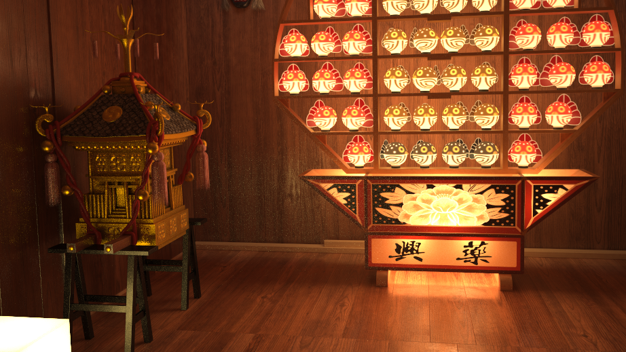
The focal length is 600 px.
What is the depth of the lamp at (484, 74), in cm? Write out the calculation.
Endpoints: (475, 86), (494, 67)
True size: about 15.1 cm
Size in the image = sqrt((494 - 475)^2 + (86 - 67)^2) = 27 px
Depth = focal length * true size / size in the image = 600 * 15.1 / 27 = 335.6 cm
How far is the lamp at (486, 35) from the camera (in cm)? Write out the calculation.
Endpoints: (469, 37), (499, 37)
True size: about 17.2 cm
Size in the image = 499 - 469 = 30 px
Depth = focal length * true size / size in the image = 600 * 17.2 / 30 = 344.0 cm
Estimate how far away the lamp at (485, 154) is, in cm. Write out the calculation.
Endpoints: (472, 143), (496, 161)
True size: about 17.1 cm
Size in the image = sqrt((496 - 472)^2 + (161 - 143)^2) = 30 px
Depth = focal length * true size / size in the image = 600 * 17.1 / 30 = 342.0 cm
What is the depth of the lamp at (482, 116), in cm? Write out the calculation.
Endpoints: (472, 106), (496, 123)
True size: about 16.7 cm
Size in the image = sqrt((496 - 472)^2 + (123 - 106)^2) = 29 px
Depth = focal length * true size / size in the image = 600 * 16.7 / 29 = 345.5 cm
